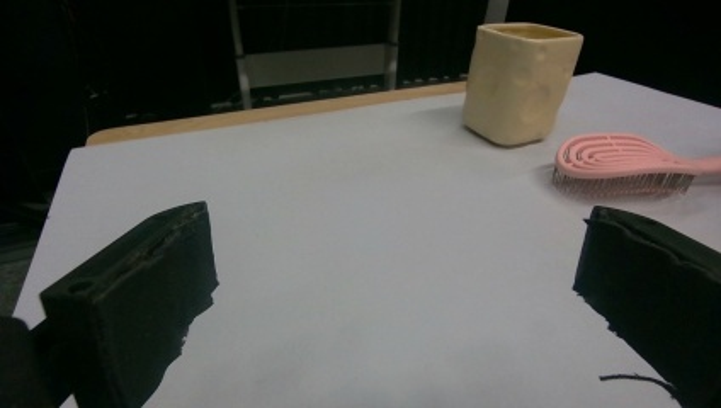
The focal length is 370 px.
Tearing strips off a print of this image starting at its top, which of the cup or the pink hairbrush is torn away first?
the cup
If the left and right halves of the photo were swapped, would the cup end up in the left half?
yes
